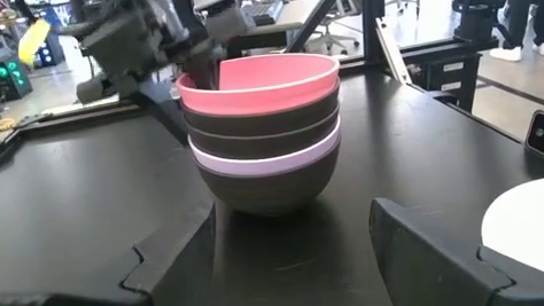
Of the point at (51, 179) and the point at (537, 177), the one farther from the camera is the point at (51, 179).
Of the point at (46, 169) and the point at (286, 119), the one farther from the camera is the point at (46, 169).
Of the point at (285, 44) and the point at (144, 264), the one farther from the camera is the point at (285, 44).
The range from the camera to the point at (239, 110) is 28.5 cm.
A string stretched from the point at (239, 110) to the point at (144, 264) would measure 22.5 cm.
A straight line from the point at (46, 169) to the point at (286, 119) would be 45.4 cm long.
